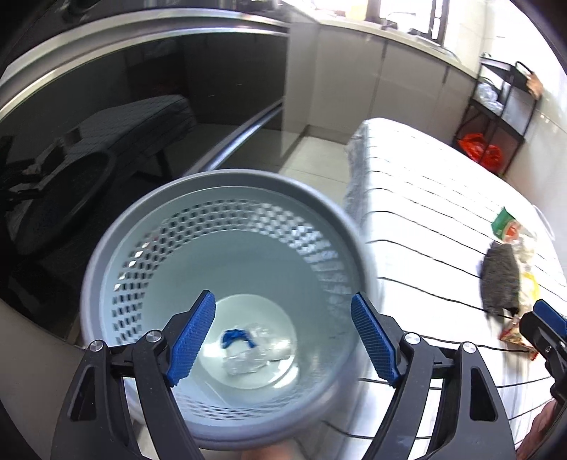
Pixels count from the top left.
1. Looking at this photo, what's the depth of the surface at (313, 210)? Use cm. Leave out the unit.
23
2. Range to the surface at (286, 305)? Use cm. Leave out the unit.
36
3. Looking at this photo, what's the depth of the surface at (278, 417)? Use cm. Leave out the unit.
10
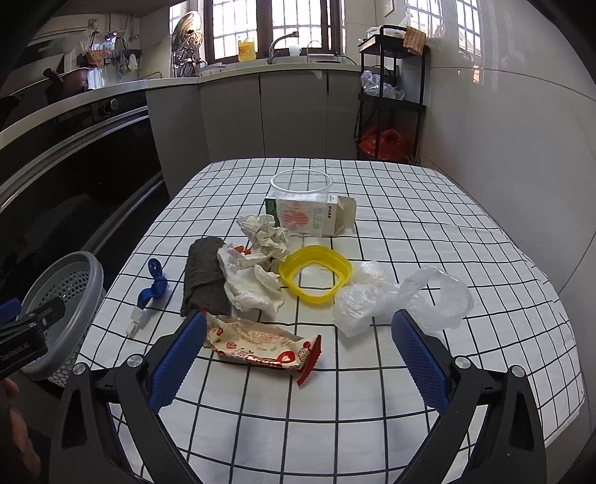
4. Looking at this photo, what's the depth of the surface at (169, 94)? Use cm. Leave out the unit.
71
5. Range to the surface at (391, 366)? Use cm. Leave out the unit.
18
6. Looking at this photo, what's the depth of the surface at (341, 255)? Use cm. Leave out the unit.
26
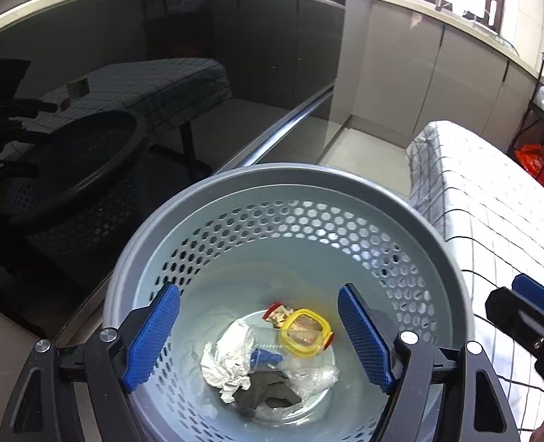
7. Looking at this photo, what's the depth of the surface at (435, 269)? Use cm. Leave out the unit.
18
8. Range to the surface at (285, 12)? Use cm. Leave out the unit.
29
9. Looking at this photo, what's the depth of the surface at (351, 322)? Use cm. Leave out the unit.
10
